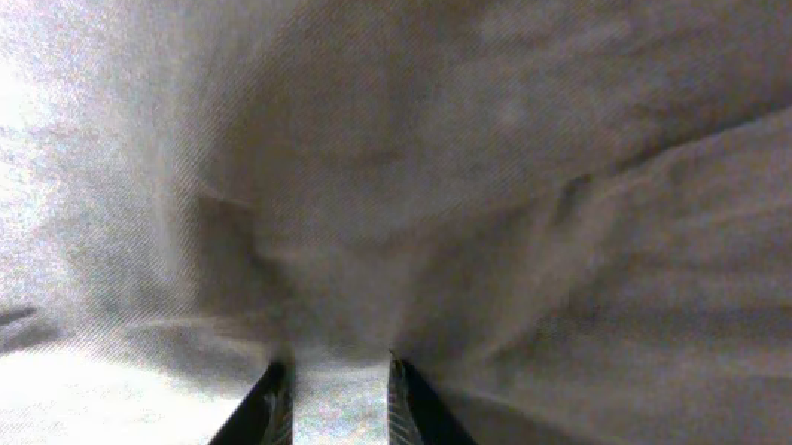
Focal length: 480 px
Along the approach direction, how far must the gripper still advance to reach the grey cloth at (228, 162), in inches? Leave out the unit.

0.3

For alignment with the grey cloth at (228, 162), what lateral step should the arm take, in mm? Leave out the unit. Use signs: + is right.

-19

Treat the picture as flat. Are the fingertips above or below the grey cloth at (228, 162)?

below

